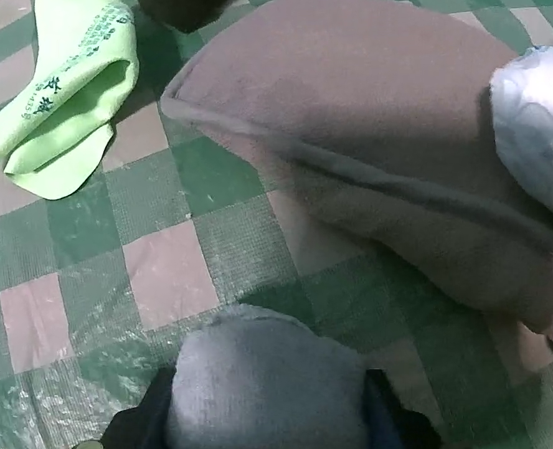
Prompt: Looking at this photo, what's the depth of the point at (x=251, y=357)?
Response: approx. 0.094 metres

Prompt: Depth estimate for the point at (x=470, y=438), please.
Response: approx. 0.109 metres

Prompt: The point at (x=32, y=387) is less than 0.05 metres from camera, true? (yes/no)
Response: no

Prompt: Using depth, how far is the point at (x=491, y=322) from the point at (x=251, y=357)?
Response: approx. 0.092 metres

